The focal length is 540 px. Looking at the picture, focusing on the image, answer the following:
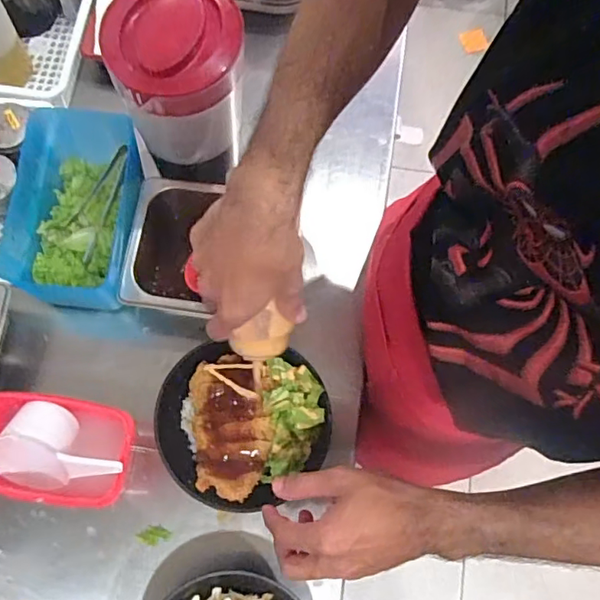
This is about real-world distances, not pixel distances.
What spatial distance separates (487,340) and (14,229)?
20.31 inches

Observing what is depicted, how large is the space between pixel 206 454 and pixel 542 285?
357 mm

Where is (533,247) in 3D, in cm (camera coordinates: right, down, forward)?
(15.3, -3.3, 37.6)

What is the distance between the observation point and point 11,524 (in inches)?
22.74

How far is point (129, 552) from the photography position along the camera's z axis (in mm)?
567

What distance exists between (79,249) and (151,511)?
330mm

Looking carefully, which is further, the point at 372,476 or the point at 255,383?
the point at 255,383

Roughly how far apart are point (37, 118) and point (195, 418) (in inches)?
15.52

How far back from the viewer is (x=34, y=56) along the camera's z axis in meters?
0.777

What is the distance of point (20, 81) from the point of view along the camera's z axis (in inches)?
30.51

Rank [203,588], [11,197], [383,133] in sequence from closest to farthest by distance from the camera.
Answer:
[203,588], [11,197], [383,133]

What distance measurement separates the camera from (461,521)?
1.352 ft

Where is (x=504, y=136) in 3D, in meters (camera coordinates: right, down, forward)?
(0.119, -0.095, 0.340)

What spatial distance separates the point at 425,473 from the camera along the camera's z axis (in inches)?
24.81

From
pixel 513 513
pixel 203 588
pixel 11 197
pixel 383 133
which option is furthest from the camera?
pixel 383 133

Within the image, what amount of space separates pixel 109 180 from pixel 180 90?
20.3 cm

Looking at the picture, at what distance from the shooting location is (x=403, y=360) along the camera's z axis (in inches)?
21.00

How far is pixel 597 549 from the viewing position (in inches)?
15.60

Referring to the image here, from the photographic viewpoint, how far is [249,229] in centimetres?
39.9

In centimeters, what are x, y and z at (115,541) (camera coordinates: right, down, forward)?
(-21.1, 27.6, 57.1)

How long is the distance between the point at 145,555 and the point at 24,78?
2.242 ft

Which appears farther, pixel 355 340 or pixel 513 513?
pixel 355 340

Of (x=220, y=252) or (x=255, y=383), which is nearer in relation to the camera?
(x=220, y=252)
